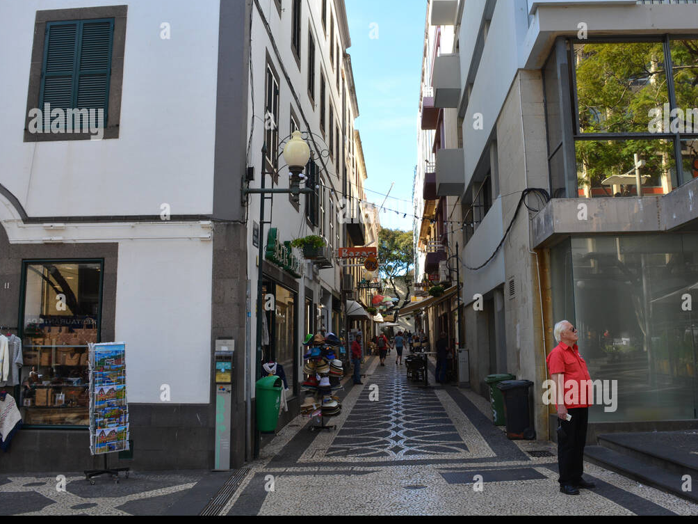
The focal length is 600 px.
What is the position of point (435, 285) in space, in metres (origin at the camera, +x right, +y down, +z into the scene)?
(3.37, 0.91, 23.07)

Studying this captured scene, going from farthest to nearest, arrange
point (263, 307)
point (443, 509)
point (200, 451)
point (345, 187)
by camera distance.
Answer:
point (345, 187) > point (263, 307) > point (200, 451) > point (443, 509)

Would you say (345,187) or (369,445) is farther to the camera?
(345,187)

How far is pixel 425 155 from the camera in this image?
155 feet

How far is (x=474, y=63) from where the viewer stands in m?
17.4

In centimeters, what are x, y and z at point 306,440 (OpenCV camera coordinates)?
(-75, 315, 1066)

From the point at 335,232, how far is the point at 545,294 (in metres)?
14.4

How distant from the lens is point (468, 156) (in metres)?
19.7

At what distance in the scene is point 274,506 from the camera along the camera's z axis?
21.4ft

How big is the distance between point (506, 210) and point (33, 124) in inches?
352

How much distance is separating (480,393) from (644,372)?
357 inches

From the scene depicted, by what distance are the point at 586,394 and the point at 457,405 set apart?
8.93m

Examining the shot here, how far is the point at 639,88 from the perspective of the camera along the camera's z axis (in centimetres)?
969

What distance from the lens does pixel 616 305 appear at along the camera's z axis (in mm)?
9155

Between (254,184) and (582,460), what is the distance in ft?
20.9

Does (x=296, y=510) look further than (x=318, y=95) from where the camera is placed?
No

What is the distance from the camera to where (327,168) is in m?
20.7

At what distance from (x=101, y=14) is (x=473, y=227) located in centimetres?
1338

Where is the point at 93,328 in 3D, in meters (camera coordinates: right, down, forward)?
(-3.88, 1.01, 9.30)

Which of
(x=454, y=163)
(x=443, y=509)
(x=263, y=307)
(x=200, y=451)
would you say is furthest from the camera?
(x=454, y=163)

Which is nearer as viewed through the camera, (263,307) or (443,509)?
(443,509)

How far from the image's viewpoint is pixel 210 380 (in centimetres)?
867

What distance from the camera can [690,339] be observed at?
9074 millimetres
